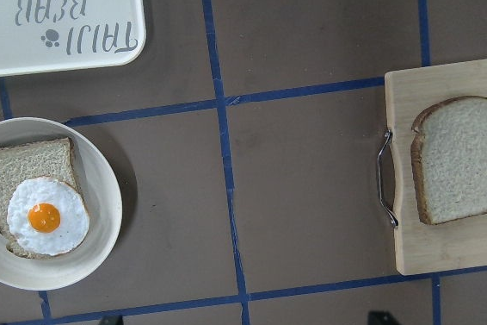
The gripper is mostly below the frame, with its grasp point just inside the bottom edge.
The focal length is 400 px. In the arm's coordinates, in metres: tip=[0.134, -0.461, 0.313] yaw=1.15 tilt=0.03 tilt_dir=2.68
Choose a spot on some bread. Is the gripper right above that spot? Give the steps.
Bread: at (449, 143)
Spot straight below the gripper: (224, 203)
Error right in the image ≈ 0.249 m
Error up in the image ≈ 0.065 m
Image right, in the arm's axes = (cos(yaw), sin(yaw)) = (cos(1.15), sin(1.15)) = (0.408, 0.913)
Image up, in the arm's axes = (-sin(yaw), cos(yaw)) = (-0.913, 0.408)
Move = error right × image right + error up × image up = 0.249 × (0.408, 0.913) + 0.065 × (-0.913, 0.408) = (0.042, 0.254) m
Goal = tip + move = (0.134, -0.461) + (0.042, 0.254) = (0.176, -0.207) m
Distance to move = √(0.042² + 0.254²) = 0.257 m
Lined up (within 0.02 m)? 0.257 ≥ 0.02, so no
